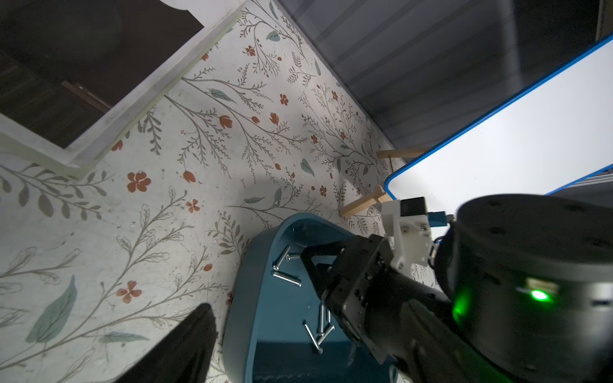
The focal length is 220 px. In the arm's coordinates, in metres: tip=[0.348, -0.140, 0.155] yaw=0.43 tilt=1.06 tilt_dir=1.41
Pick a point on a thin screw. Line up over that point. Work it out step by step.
Thin screw: at (305, 325)
Where the gripper would land: (195, 293)
Offset right in the picture ≈ 0.130 m
Offset up in the picture ≈ -0.039 m
Picture right, in the arm's axes = (cos(yaw), sin(yaw)) = (cos(0.43), sin(0.43)) = (0.909, 0.417)
Picture up, in the arm's axes = (-sin(yaw), cos(yaw)) = (-0.417, 0.909)
Move = offset right × picture right + offset up × picture up = 0.130 × (0.909, 0.417) + (-0.039) × (-0.417, 0.909) = (0.134, 0.019) m
New position = tip + move = (0.348, -0.140) + (0.134, 0.019) = (0.482, -0.121) m
Length of the move = √(0.134² + 0.019²) = 0.135 m
Lined up already (within 0.02 m)? 0.135 ≥ 0.02, so no
